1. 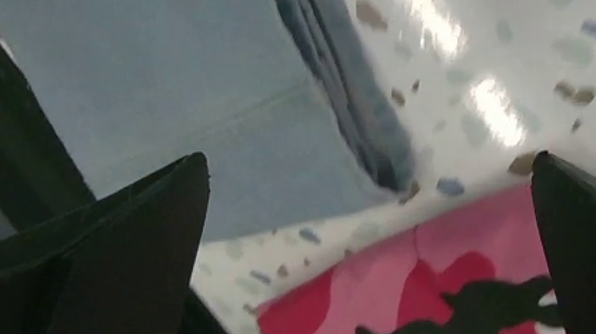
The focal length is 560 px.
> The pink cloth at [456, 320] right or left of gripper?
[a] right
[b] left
a
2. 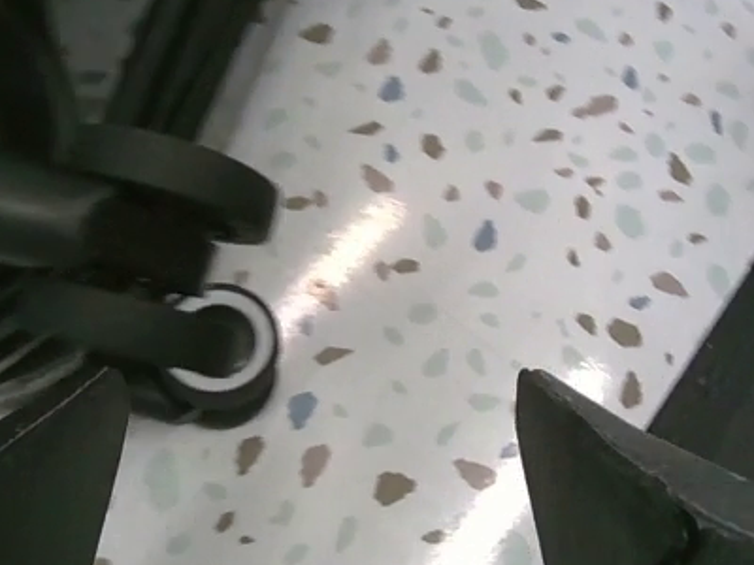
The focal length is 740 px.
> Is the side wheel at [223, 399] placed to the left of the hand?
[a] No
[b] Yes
b
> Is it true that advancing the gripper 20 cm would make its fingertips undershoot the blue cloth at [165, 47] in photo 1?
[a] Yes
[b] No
b
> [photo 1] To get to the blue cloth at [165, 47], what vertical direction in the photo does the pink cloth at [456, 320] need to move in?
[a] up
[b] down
a
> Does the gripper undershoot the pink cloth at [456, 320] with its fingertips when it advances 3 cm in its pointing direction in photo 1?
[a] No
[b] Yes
a
